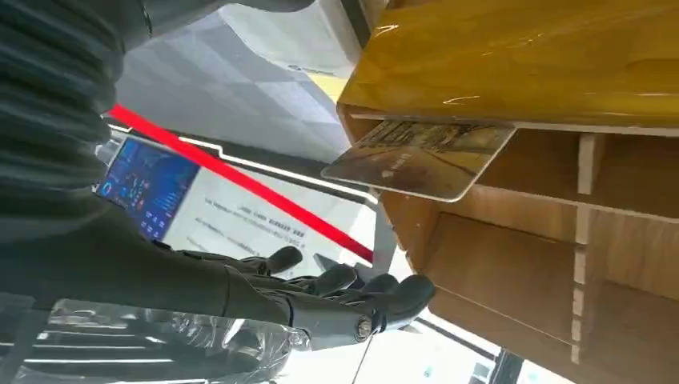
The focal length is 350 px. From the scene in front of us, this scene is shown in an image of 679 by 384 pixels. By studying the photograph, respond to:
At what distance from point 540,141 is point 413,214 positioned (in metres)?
0.098

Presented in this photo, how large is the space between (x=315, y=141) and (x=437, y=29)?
2.993 m

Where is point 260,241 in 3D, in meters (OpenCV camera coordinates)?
(-0.847, 0.499, 3.701)

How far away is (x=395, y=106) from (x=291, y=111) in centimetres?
262.8

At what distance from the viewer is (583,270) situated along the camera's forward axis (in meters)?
0.136

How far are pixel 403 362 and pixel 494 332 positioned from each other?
3606 mm

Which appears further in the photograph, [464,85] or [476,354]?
[476,354]

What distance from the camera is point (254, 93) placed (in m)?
2.607

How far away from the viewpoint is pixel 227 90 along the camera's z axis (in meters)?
2.788

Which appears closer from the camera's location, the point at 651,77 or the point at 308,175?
the point at 651,77

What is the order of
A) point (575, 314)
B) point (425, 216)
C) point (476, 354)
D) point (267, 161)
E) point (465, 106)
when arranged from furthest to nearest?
point (267, 161) → point (476, 354) → point (425, 216) → point (575, 314) → point (465, 106)

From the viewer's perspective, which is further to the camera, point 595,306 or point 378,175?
point 595,306

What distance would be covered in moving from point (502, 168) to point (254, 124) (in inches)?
134.91

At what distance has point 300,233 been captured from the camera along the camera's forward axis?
347.6cm

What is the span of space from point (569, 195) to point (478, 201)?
100 millimetres

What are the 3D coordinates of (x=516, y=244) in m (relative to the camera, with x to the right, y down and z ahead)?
(0.107, 0.030, 0.208)

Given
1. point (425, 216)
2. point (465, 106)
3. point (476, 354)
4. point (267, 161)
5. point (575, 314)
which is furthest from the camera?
point (267, 161)

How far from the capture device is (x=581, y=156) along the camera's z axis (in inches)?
4.10

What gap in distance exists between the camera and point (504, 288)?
20.2 cm

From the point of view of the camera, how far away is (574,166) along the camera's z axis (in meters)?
0.121

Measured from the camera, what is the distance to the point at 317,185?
11.974 feet

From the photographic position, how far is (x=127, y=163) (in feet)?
19.009

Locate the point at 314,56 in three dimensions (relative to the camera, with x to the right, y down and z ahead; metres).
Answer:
(-0.015, -0.082, 0.205)
